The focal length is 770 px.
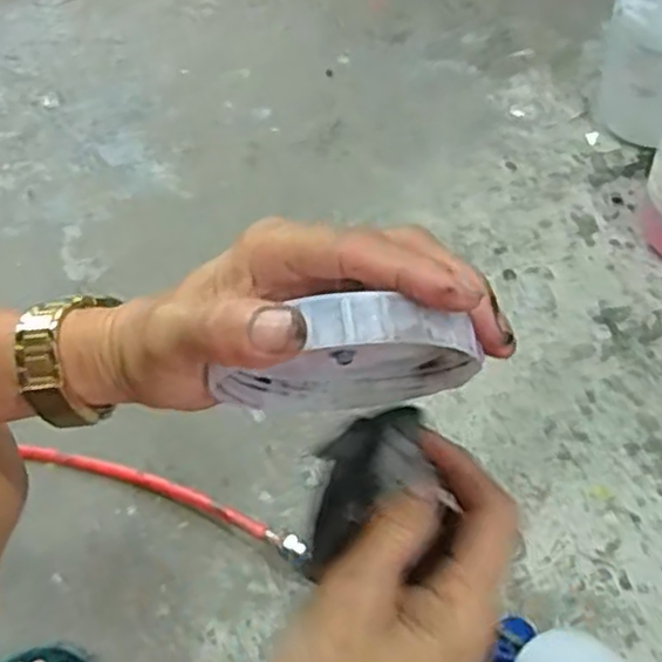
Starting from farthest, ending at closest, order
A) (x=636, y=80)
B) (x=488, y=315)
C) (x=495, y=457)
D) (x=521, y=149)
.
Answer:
1. (x=521, y=149)
2. (x=636, y=80)
3. (x=495, y=457)
4. (x=488, y=315)

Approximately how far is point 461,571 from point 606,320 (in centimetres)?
68.4

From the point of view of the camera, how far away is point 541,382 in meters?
0.851

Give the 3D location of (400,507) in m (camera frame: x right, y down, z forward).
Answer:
(0.026, 0.065, 0.293)

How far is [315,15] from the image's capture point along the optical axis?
51.81 inches

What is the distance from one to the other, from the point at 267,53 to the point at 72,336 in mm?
1069

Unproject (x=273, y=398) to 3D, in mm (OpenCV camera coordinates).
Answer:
(-24, 28, 324)

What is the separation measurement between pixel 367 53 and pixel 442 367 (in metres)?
1.041

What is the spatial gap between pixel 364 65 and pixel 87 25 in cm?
51.3

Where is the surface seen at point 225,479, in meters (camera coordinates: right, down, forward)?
(-0.108, 0.151, 0.806)

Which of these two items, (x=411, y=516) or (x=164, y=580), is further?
(x=164, y=580)

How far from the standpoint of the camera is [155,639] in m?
0.704

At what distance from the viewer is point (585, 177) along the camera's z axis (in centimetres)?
105.0

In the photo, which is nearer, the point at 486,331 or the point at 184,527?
the point at 486,331

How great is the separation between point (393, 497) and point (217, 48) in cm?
115.0

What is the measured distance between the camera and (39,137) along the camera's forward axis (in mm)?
1159

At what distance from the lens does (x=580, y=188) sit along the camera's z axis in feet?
3.401

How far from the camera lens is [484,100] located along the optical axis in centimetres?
117.1

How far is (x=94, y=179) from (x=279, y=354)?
0.978 metres

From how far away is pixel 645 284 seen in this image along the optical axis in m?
0.922

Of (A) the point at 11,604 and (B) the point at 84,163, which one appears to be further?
(B) the point at 84,163

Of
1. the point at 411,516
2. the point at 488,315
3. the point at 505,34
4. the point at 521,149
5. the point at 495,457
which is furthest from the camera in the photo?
the point at 505,34

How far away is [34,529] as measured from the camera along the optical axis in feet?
2.551
